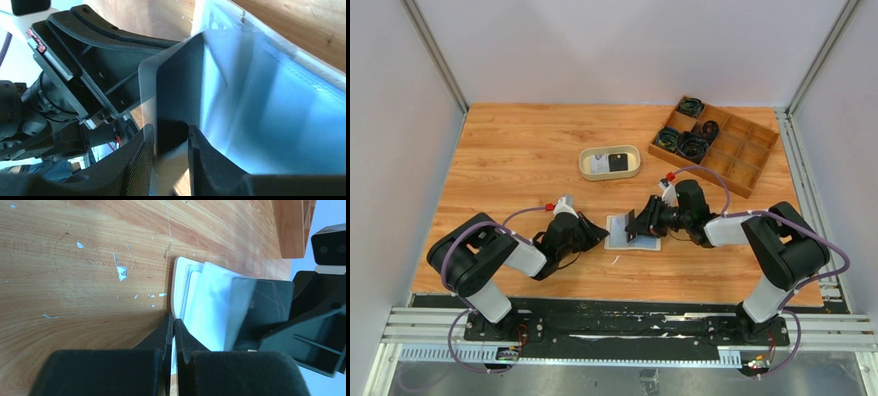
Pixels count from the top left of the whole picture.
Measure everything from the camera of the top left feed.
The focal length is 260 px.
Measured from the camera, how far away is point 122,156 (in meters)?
0.094

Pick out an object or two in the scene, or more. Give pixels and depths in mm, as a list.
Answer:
- black card (177, 89): 130 mm

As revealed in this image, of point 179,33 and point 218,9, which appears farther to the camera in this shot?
point 179,33

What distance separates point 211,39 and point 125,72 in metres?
0.096

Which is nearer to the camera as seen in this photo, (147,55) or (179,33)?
(147,55)

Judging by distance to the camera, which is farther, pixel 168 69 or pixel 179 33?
pixel 179 33

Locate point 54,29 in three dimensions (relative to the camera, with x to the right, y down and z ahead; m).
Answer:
(-0.096, -0.056, 0.210)

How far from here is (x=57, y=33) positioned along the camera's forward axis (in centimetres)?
21.0

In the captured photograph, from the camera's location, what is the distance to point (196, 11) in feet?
0.632

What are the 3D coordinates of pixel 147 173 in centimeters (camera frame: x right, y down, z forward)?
(-1.2, 3.5, 11.9)

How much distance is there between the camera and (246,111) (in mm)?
153

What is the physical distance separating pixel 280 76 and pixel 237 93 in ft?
0.103

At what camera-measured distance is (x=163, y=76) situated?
0.117 meters

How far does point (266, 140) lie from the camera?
143 mm

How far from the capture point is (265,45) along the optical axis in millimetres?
132

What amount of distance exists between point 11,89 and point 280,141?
0.238 metres

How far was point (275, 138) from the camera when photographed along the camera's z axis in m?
0.137

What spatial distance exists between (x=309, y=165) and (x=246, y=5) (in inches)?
3.71
